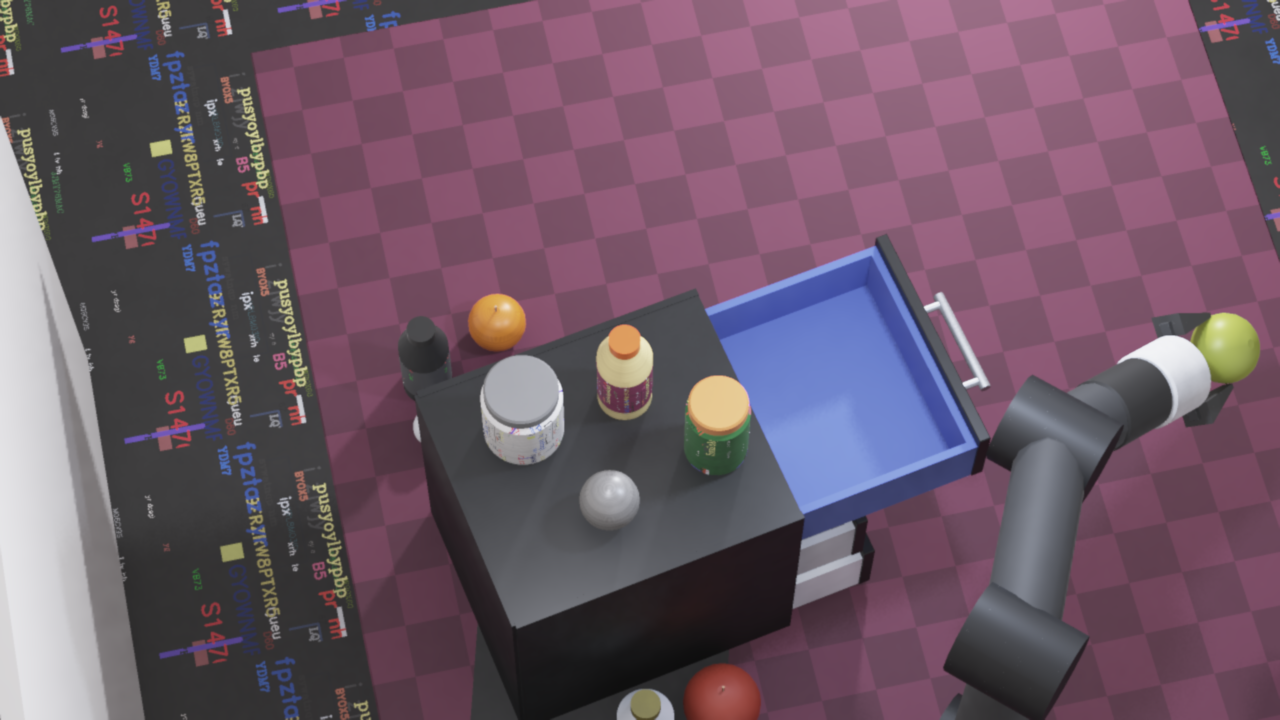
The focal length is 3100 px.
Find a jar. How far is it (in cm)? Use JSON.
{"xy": [522, 410], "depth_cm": 288.4}
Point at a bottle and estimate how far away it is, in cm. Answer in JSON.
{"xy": [423, 355], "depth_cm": 321.6}
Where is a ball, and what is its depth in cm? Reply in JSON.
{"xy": [609, 500], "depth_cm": 288.8}
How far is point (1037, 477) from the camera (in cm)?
286.1
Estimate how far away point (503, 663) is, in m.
3.089
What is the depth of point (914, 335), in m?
3.052
